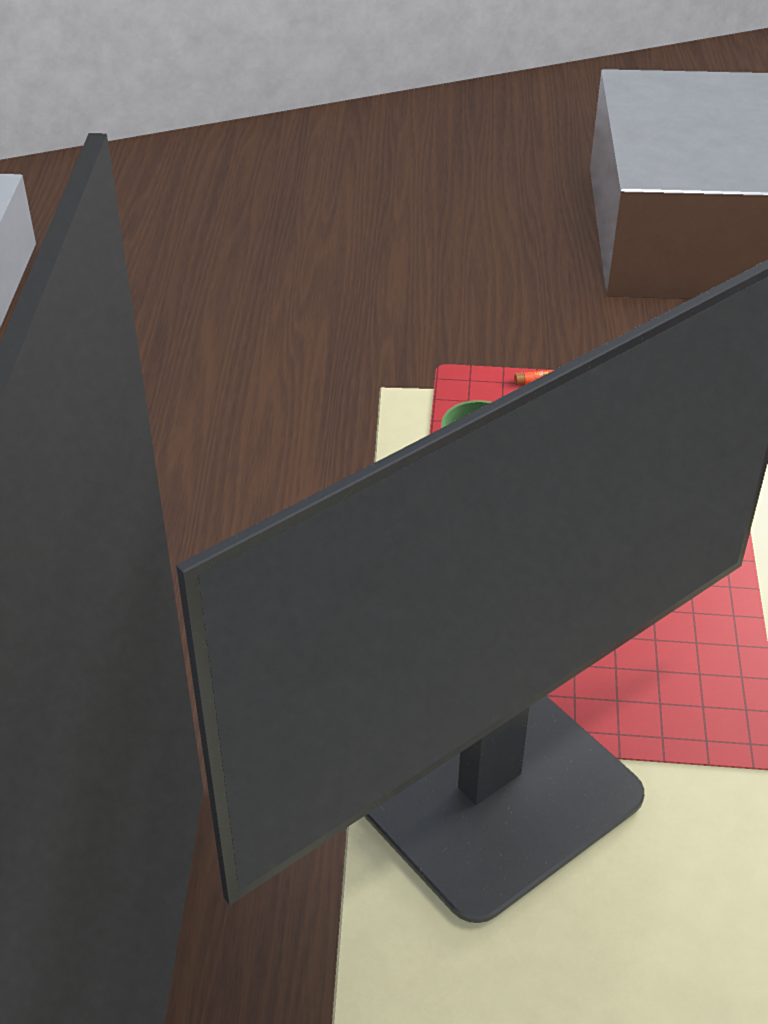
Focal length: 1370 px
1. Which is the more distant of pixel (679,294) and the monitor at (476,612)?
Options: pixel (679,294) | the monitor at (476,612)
pixel (679,294)
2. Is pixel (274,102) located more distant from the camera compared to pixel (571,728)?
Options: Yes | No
Yes
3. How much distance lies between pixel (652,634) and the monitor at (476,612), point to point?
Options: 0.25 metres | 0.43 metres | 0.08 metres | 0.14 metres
0.43 metres
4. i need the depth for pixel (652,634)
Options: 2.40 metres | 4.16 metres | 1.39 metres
1.39 metres
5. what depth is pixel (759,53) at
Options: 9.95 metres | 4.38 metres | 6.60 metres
4.38 metres
